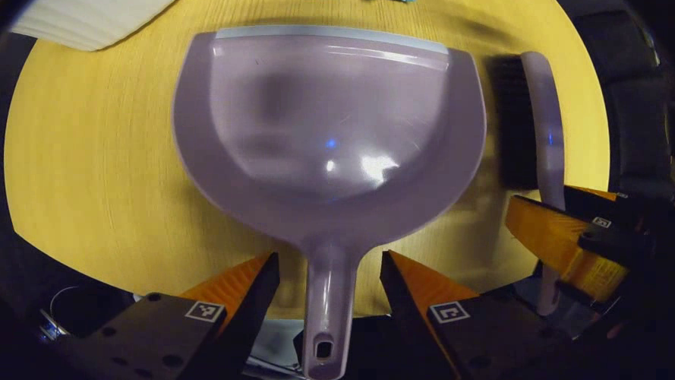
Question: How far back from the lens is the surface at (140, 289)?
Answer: 18.6 centimetres.

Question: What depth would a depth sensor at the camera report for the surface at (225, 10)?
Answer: 14.1 centimetres.

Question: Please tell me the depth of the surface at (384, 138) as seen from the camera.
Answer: 16.2 centimetres.

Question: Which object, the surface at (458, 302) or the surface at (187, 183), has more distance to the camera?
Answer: The surface at (187, 183).

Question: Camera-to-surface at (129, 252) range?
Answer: 17.8 centimetres.

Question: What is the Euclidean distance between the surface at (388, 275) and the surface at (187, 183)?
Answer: 17.0 centimetres.

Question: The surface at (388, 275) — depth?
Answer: 13.8 centimetres.

